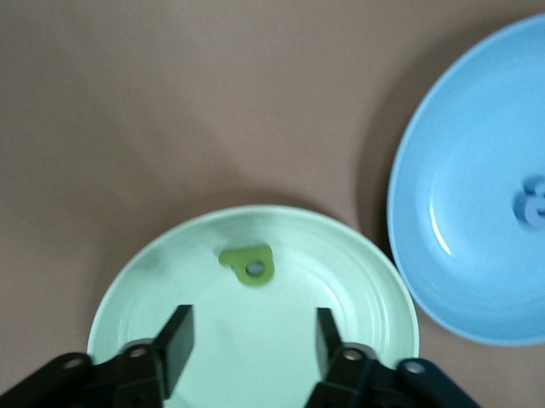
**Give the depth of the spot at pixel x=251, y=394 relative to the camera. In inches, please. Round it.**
9 inches

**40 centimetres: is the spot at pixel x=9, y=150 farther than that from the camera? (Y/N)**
N

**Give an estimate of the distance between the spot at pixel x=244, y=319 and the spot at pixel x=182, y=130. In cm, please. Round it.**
12 centimetres

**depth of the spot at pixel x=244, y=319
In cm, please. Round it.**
21 centimetres

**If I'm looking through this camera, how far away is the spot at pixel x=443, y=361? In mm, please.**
241 millimetres

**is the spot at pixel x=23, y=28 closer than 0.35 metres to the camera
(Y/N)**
Y

